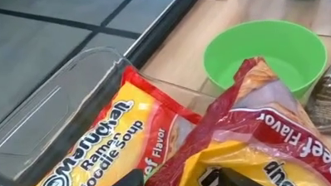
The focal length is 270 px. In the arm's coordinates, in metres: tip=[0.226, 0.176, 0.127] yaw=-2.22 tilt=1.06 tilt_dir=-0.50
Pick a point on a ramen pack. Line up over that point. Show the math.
Ramen pack: pixel (260, 170)
Going straight down, the gripper lands at: (185, 178)
Gap right in the image: about 0.029 m
Gap up in the image: about -0.002 m
Image right, in the arm's axes = (cos(yaw), sin(yaw)) = (cos(-2.22), sin(-2.22)) = (-0.605, -0.797)
Image up, in the arm's axes = (-sin(yaw), cos(yaw)) = (0.797, -0.605)
Move = gap right * image right + gap up * image up = 0.029 * (-0.605, -0.797) + (-0.002) * (0.797, -0.605) = (-0.019, -0.022) m
New position = tip + move = (0.226, 0.176) + (-0.019, -0.022) = (0.207, 0.154) m
Distance to move = sqrt((-0.019)^2 + (-0.022)^2) = 0.029 m
Lined up already (within 0.02 m)? 0.029 >= 0.02, so no
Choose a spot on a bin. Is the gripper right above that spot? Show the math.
Bin: pixel (33, 137)
Going straight down, the gripper lands at: (185, 178)
Gap right in the image: about -0.139 m
Gap up in the image: about 0.090 m
Image right, in the arm's axes = (cos(yaw), sin(yaw)) = (cos(-2.22), sin(-2.22)) = (-0.605, -0.797)
Image up, in the arm's axes = (-sin(yaw), cos(yaw)) = (0.797, -0.605)
Move = gap right * image right + gap up * image up = -0.139 * (-0.605, -0.797) + 0.090 * (0.797, -0.605) = (0.156, 0.056) m
New position = tip + move = (0.226, 0.176) + (0.156, 0.056) = (0.382, 0.232) m
Distance to move = sqrt(0.156^2 + 0.056^2) = 0.166 m
Lined up (within 0.02 m)? 0.166 >= 0.02, so no
